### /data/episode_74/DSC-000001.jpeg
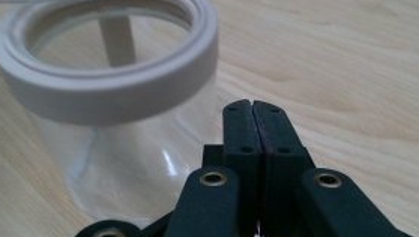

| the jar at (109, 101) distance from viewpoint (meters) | 0.10 |
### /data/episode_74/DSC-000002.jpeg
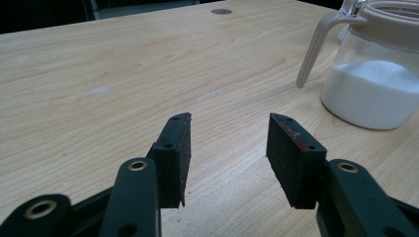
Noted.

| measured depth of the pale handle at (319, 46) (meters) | 0.19 |
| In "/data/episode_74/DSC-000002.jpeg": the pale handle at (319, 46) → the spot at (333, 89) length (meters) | 0.05 |
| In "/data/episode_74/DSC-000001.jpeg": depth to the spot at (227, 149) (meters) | 0.08 |
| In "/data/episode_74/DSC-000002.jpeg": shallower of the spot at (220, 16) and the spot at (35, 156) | spot at (35, 156) |
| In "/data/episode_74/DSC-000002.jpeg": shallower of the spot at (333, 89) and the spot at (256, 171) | spot at (256, 171) |
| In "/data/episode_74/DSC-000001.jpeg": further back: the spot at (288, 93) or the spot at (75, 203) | spot at (288, 93) |
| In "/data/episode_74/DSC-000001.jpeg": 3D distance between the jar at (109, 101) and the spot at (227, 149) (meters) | 0.04 |
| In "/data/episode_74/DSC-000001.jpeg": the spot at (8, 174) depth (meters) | 0.18 |
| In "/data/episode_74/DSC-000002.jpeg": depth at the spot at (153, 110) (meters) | 0.22 |
